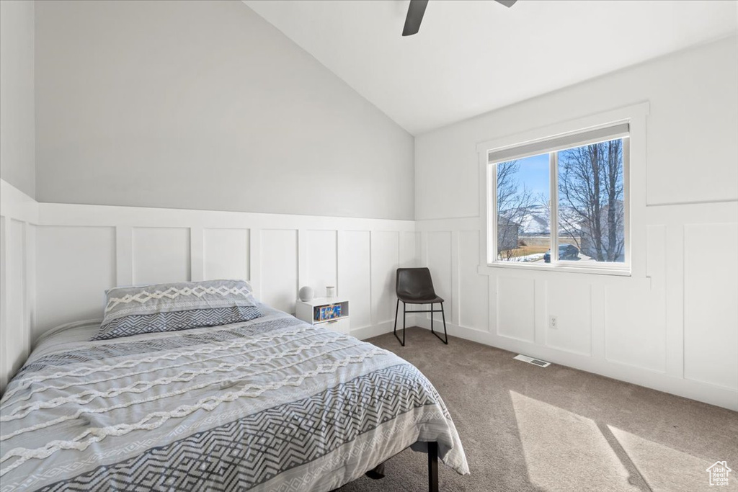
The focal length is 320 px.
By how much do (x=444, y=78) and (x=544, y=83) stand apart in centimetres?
89

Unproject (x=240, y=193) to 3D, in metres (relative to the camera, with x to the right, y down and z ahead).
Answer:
(-1.13, -0.46, 2.83)

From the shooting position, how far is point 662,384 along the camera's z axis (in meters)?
2.42

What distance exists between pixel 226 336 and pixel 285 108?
2.26 metres

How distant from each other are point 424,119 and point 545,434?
3271 millimetres

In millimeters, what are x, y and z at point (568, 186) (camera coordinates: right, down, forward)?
(1887, -559, 3061)

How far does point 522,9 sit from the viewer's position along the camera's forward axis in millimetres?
2324

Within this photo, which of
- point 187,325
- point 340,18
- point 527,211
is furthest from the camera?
point 527,211

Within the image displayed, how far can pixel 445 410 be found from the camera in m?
1.38

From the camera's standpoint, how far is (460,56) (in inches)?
113

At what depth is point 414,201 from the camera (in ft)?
14.1

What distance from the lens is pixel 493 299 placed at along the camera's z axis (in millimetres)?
3434

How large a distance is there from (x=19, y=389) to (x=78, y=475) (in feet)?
2.27

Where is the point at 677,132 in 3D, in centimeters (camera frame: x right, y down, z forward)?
(224, -82, 235)

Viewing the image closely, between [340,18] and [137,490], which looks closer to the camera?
[137,490]

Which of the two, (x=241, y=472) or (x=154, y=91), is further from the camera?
(x=154, y=91)

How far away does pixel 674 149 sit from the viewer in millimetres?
2365

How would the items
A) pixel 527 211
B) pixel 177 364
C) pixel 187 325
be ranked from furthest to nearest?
pixel 527 211
pixel 187 325
pixel 177 364

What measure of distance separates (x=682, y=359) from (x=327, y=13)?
388 centimetres

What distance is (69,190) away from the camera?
7.05 ft

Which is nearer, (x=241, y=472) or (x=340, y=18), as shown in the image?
(x=241, y=472)

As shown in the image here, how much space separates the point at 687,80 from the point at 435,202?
233 cm

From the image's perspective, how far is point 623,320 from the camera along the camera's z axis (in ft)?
8.54
